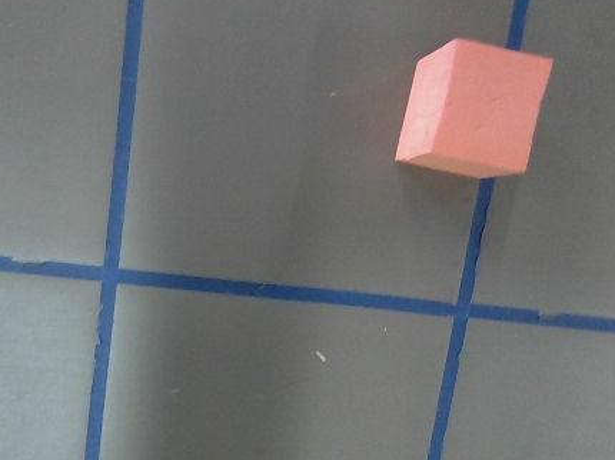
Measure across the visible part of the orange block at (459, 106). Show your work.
Physical span ≈ 7.7 cm
Endpoints: (410, 95), (535, 123)
Apparent span = √((535 − 410)² + (123 − 95)²) = 128 px
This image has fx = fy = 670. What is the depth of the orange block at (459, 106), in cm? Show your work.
Depth = focal length × physical span / apparent span = 670 × 7.7 / 128 = 40.3 cm
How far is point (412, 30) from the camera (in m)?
0.424
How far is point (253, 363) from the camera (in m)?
0.458
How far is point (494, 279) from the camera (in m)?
0.457
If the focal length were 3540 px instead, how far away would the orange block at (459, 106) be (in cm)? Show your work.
Depth = focal length × physical span / apparent span = 3540 × 7.7 / 128 = 213.0 cm
